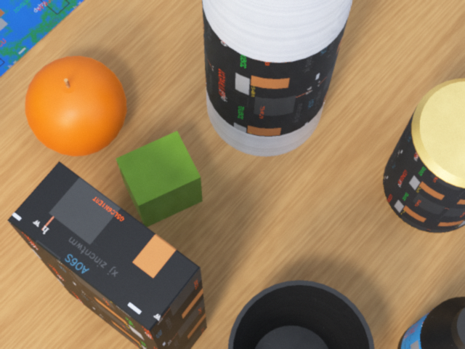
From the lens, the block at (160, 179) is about 57 cm away.
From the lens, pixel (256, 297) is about 53 cm away.
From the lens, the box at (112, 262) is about 42 cm away.
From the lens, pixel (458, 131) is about 53 cm away.
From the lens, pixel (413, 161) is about 54 cm away.
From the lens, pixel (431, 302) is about 60 cm away.
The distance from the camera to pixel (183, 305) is 45 cm.
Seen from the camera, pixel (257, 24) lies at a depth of 45 cm.
